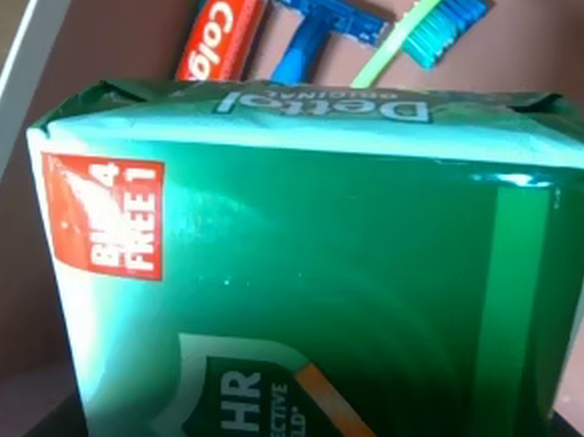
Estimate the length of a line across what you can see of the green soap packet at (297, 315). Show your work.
True size ≈ 4.9 cm
Endpoints: (65, 315), (578, 315)
Size in the image = 578 − 65 = 513 px
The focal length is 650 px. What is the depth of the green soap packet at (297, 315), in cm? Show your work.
Distance from the camera = focal length × true size ÷ size in the image = 650 × 4.9 ÷ 513 = 6.2 cm
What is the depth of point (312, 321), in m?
0.06
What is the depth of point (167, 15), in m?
0.21
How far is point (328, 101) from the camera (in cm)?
6.6
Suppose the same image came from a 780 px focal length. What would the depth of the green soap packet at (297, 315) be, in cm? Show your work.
Distance from the camera = focal length × true size ÷ size in the image = 780 × 4.9 ÷ 513 = 7.5 cm
